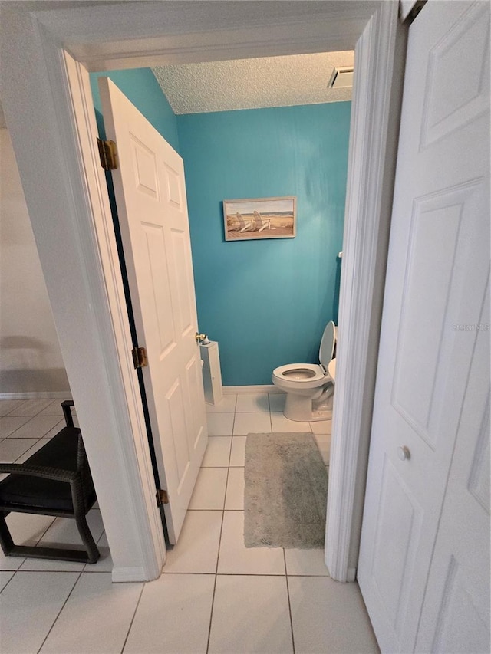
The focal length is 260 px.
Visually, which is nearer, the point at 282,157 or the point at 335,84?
the point at 335,84

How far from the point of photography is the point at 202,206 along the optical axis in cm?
235

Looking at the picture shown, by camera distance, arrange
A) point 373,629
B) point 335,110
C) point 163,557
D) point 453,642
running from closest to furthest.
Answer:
point 453,642 → point 373,629 → point 163,557 → point 335,110

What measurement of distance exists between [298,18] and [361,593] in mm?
2017

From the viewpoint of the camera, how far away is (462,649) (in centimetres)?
56

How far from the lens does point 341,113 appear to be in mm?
2109

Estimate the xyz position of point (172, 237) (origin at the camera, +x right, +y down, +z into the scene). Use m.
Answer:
(-0.39, -0.48, 1.39)

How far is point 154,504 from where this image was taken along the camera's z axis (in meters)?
1.18

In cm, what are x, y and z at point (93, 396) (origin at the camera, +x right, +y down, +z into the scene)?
(-56, 26, 96)

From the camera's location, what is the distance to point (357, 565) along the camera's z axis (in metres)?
1.14

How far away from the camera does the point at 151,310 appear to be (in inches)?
43.9

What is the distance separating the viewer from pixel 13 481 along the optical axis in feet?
4.13

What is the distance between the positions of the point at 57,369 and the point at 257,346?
2.17m

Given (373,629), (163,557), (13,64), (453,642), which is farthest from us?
(163,557)

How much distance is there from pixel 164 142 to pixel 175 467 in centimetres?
166

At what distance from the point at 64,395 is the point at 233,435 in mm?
2016

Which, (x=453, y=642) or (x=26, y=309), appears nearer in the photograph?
(x=453, y=642)

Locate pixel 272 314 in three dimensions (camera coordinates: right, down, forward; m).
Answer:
(0.27, -0.12, 2.56)

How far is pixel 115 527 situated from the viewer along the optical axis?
1.13 m

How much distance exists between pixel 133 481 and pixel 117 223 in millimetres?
1053

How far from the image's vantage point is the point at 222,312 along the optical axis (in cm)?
259

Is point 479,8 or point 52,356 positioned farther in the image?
point 52,356

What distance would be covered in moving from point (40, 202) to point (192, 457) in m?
1.50
